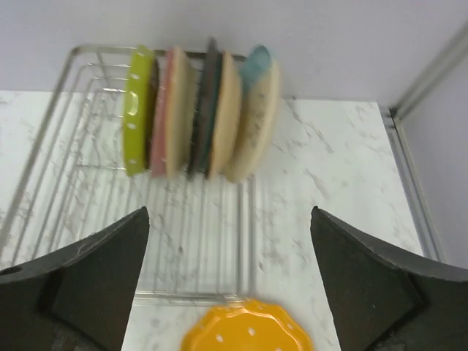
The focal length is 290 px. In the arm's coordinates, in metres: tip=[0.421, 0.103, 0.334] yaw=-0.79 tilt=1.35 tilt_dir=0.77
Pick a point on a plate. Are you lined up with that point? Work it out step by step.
Plate: at (140, 91)
Spot straight below the gripper: (220, 288)
Error right in the picture ~ -0.106 m
Error up in the picture ~ 0.211 m
Picture right, in the arm's axes = (cos(yaw), sin(yaw)) = (cos(-0.79), sin(-0.79)) = (0.704, -0.710)
Picture up, in the arm's axes = (-sin(yaw), cos(yaw)) = (0.710, 0.704)
Move = error right * picture right + error up * picture up = -0.106 * (0.704, -0.710) + 0.211 * (0.710, 0.704) = (0.075, 0.224) m
Target = tip + move = (0.421, 0.103) + (0.075, 0.224) = (0.496, 0.327) m
Length of the move = sqrt(0.075**2 + 0.224**2) = 0.236 m
Lined up (within 0.02 m)? 0.236 >= 0.02, so no
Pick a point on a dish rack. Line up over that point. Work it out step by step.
Dish rack: at (75, 189)
Spot straight below the gripper: (220, 288)
Error right in the picture ~ -0.250 m
Error up in the picture ~ 0.156 m
Picture right, in the arm's axes = (cos(yaw), sin(yaw)) = (cos(-0.79), sin(-0.79)) = (0.704, -0.710)
Picture up, in the arm's axes = (-sin(yaw), cos(yaw)) = (0.710, 0.704)
Move = error right * picture right + error up * picture up = -0.250 * (0.704, -0.710) + 0.156 * (0.710, 0.704) = (-0.065, 0.287) m
Target = tip + move = (0.421, 0.103) + (-0.065, 0.287) = (0.356, 0.390) m
Length of the move = sqrt((-0.065)**2 + 0.287**2) = 0.294 m
Already lined up (within 0.02 m)? 0.294 >= 0.02, so no
